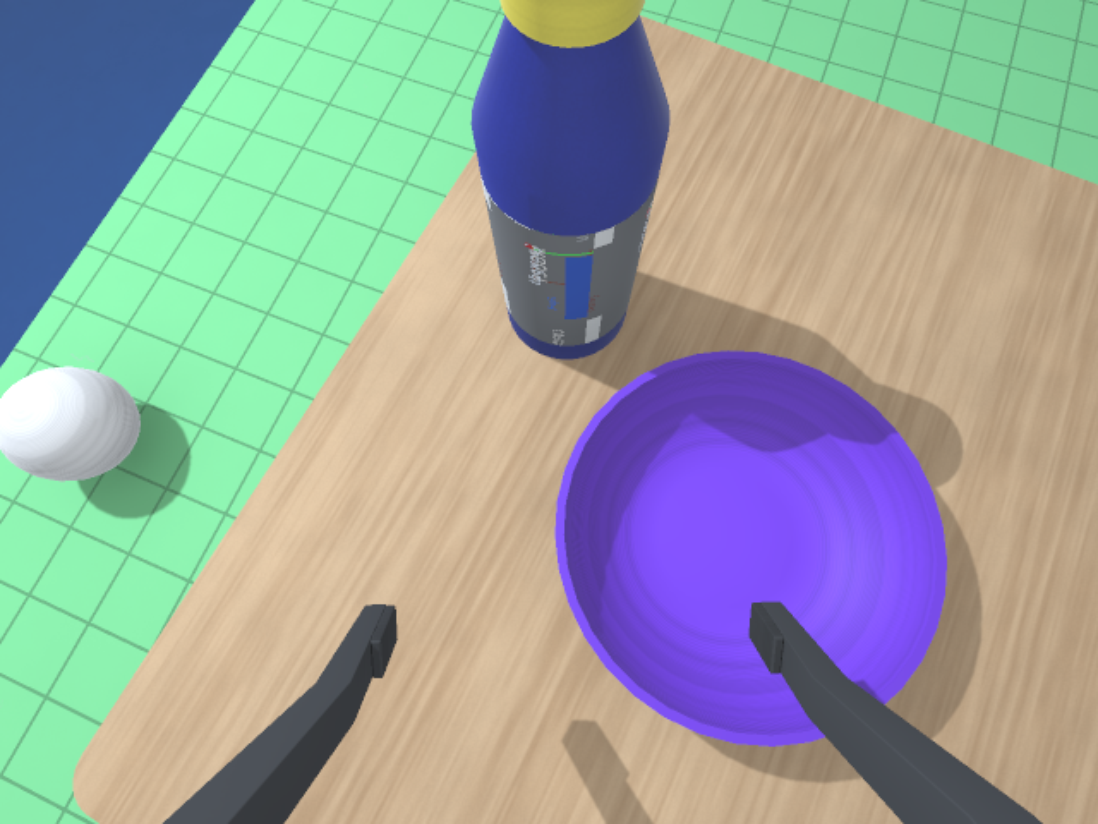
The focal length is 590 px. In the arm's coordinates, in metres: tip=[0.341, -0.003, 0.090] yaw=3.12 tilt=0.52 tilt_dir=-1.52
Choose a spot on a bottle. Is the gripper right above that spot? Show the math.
Bottle: at (570, 165)
Going straight down, the gripper lands at: (570, 609)
Gap right in the picture ≈ 0.001 m
Gap up in the picture ≈ 0.103 m
Picture right, in the arm's axes = (cos(yaw), sin(yaw)) = (cos(3.12), sin(3.12)) = (-1.000, 0.022)
Picture up, in the arm's axes = (-sin(yaw), cos(yaw)) = (-0.022, -1.000)
Move = gap right · picture right + gap up · picture up = 0.001 · (-1.000, 0.022) + 0.103 · (-0.022, -1.000) = (-0.003, -0.103) m
New position = tip + move = (0.341, -0.003) + (-0.003, -0.103) = (0.338, -0.106) m
Distance to move = √((-0.003)² + (-0.103)²) = 0.103 m
Lined up (within 0.02 m)? 0.103 ≥ 0.02, so no
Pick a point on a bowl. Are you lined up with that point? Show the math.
Bowl: at (740, 526)
Going straight down, the gripper lands at: (570, 609)
Gap right in the picture ≈ 0.064 m
Gap up in the picture ≈ 0.029 m
Picture right, in the arm's axes = (cos(yaw), sin(yaw)) = (cos(3.12), sin(3.12)) = (-1.000, 0.022)
Picture up, in the arm's axes = (-sin(yaw), cos(yaw)) = (-0.022, -1.000)
Move = gap right · picture right + gap up · picture up = 0.064 · (-1.000, 0.022) + 0.029 · (-0.022, -1.000) = (-0.065, -0.028) m
New position = tip + move = (0.341, -0.003) + (-0.065, -0.028) = (0.276, -0.031) m
Distance to move = √((-0.065)² + (-0.028)²) = 0.071 m
Lined up (within 0.02 m)? 0.071 ≥ 0.02, so no
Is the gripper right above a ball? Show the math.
Ball: at (67, 423)
Going straight down, the gripper lands at: (570, 609)
Gap right in the picture ≈ -0.173 m
Gap up in the picture ≈ 0.064 m
Picture right, in the arm's axes = (cos(yaw), sin(yaw)) = (cos(3.12), sin(3.12)) = (-1.000, 0.022)
Picture up, in the arm's axes = (-sin(yaw), cos(yaw)) = (-0.022, -1.000)
Move = gap right · picture right + gap up · picture up = -0.173 · (-1.000, 0.022) + 0.064 · (-0.022, -1.000) = (0.172, -0.068) m
New position = tip + move = (0.341, -0.003) + (0.172, -0.068) = (0.513, -0.071) m
Distance to move = √(0.172² + (-0.068)²) = 0.185 m
Lined up (within 0.02 m)? 0.185 ≥ 0.02, so no
